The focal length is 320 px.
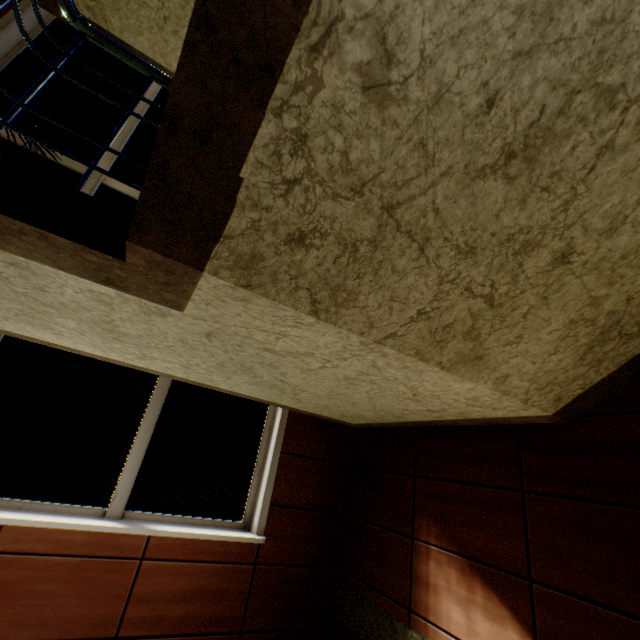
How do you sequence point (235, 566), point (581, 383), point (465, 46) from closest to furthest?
point (465, 46), point (581, 383), point (235, 566)

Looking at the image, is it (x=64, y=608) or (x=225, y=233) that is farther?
(x=64, y=608)

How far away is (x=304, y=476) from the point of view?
3.52 meters

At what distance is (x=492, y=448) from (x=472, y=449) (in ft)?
0.58

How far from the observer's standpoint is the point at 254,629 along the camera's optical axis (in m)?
2.88

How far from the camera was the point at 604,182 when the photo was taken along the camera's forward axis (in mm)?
1146

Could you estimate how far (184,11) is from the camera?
3359mm

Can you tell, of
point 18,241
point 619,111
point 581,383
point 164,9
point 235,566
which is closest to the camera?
point 619,111

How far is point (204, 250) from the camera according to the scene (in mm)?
1097

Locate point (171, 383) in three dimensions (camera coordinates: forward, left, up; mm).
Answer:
(3279, 1522, -651)

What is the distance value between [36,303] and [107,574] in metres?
2.21

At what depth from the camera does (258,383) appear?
266cm

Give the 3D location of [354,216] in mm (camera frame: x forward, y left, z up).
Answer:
(1099, -118, 355)

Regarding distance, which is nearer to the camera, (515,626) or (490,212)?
(490,212)

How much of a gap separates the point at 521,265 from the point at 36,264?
6.54 ft

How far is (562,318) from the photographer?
1.53 m

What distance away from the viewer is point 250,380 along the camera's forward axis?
8.55 feet

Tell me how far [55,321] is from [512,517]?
330 centimetres

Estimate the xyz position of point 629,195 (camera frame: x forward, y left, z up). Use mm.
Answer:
(1190, -1151, 463)

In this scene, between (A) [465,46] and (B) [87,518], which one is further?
(B) [87,518]

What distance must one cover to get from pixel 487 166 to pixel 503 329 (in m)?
0.79

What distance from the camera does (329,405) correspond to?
3006 millimetres

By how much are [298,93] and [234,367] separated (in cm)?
182
